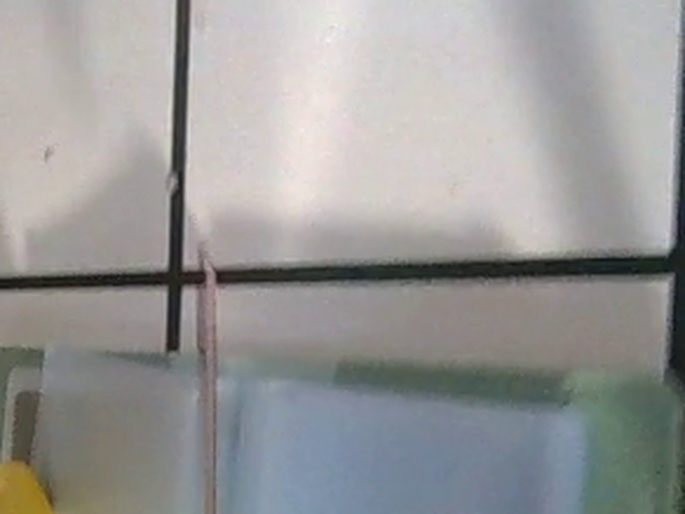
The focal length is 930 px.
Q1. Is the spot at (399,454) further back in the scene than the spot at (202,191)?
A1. No.

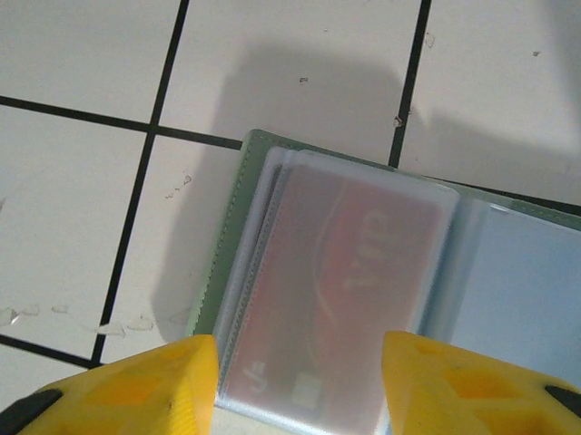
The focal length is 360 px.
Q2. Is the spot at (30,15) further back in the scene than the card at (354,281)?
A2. Yes.

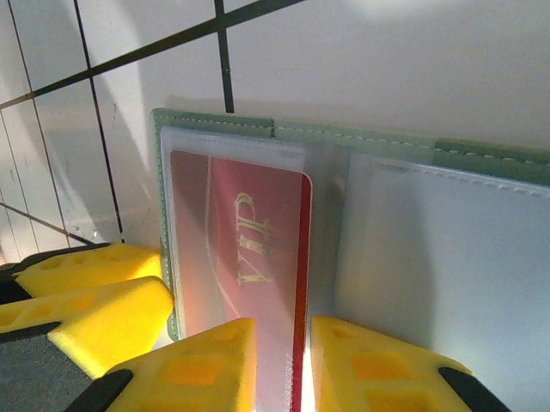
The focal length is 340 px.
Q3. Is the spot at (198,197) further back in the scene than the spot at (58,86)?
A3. No.

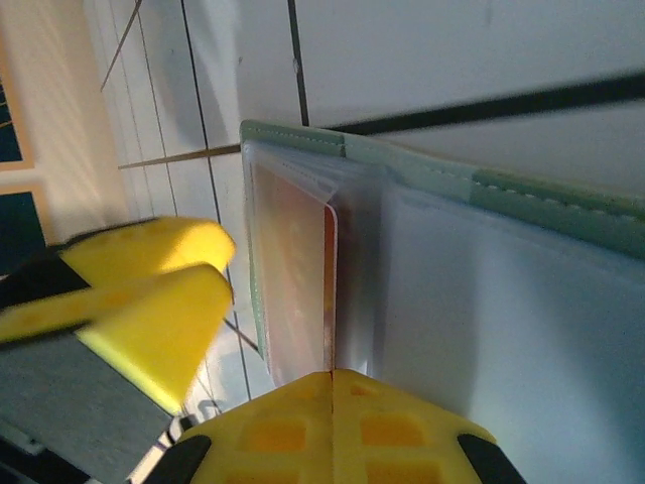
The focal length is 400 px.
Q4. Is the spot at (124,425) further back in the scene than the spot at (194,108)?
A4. No.

